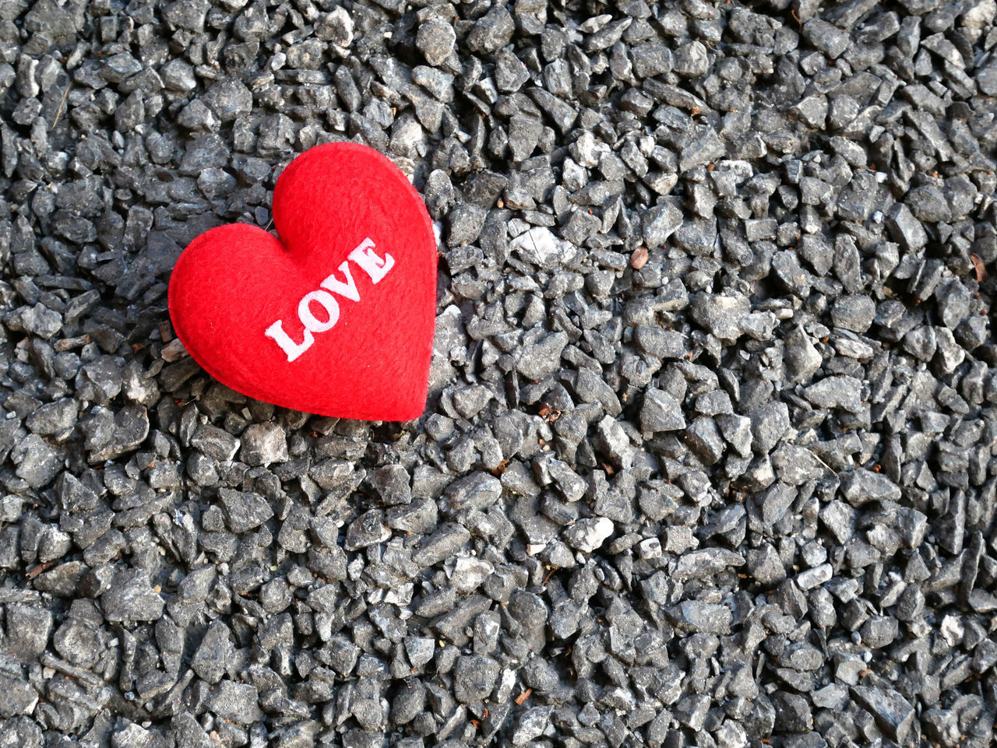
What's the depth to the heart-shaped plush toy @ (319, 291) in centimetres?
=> 38.0cm
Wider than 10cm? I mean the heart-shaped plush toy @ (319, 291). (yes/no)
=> no
